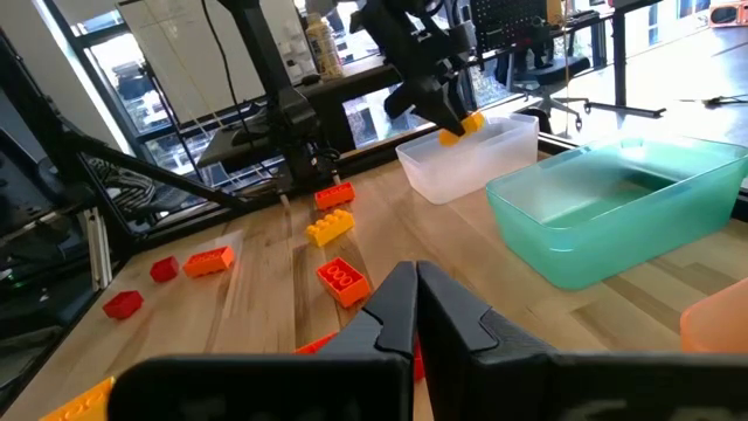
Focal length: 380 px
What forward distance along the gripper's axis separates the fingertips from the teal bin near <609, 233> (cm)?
17.2cm
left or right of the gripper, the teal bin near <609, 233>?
Right
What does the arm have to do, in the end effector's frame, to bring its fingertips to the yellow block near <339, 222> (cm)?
Left by 7.2cm, down by 14.8cm, forward by 40.2cm
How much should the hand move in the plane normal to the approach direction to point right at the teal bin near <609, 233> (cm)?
Right by 16.5cm, down by 6.3cm
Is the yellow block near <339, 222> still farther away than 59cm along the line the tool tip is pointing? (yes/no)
No
